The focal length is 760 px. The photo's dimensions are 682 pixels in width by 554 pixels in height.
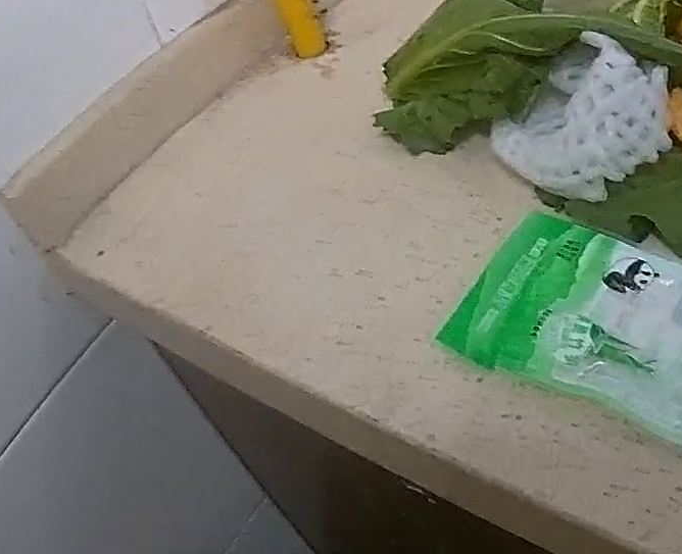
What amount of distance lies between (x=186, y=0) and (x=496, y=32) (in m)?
0.21

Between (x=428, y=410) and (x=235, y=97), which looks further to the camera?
(x=235, y=97)

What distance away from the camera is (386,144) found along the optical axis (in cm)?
37.2

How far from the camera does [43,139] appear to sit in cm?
39.1

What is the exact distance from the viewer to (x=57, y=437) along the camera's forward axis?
45.1 cm

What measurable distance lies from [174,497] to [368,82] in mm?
330

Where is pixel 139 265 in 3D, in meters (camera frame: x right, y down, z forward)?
(-0.099, -0.008, 0.364)

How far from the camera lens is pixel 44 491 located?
45.2 cm

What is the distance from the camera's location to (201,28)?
434mm

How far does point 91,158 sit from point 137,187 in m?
0.03

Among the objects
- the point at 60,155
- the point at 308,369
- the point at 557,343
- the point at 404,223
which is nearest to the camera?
the point at 557,343

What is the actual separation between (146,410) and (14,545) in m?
0.13

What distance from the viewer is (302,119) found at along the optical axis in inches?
16.06

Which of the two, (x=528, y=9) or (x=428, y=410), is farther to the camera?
(x=528, y=9)

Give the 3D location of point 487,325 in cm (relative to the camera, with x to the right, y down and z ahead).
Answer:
(5.2, 1.7, 27.0)

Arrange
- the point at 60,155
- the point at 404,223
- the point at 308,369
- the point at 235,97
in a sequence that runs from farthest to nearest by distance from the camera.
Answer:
the point at 235,97 > the point at 60,155 > the point at 404,223 > the point at 308,369

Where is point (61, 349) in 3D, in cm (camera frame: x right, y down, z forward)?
(-17.0, 3.8, 43.9)

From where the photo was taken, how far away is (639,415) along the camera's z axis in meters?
0.23

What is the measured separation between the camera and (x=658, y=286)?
0.26m

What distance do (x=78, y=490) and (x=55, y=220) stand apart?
0.19 metres

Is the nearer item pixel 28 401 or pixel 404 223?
pixel 404 223

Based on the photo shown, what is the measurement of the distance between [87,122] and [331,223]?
161mm

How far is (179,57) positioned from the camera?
42.6 centimetres
